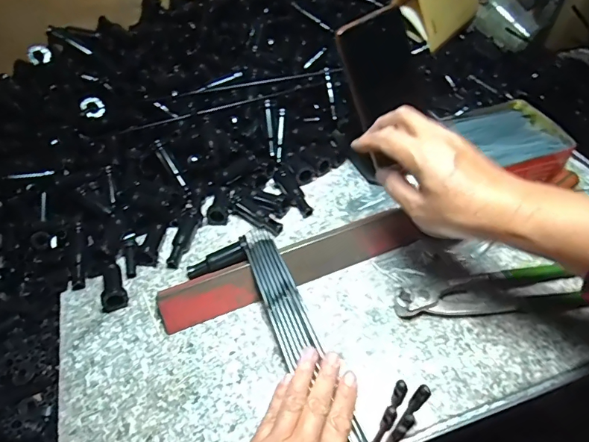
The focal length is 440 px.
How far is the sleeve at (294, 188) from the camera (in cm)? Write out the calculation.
Opposite edges: (276, 166), (310, 215)
Real span ≈ 6.8 cm
Span in the image = √((310 − 276)² + (215 − 166)²) = 60 px
Depth = focal length × real span ÷ span in the image = 440 × 6.8 ÷ 60 = 49.9 cm
